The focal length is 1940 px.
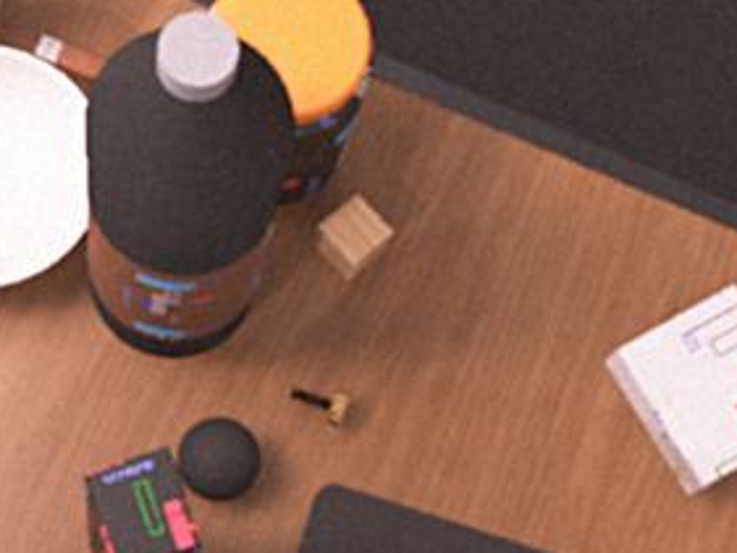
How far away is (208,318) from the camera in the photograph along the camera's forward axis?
0.939 m

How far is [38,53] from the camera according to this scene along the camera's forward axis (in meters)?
1.035

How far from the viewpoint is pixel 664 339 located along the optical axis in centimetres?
101.4

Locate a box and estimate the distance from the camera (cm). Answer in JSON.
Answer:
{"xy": [712, 389], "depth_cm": 101.0}

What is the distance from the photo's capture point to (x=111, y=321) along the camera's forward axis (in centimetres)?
98.3

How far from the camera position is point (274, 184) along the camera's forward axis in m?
0.793

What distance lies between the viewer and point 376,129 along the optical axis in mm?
1056
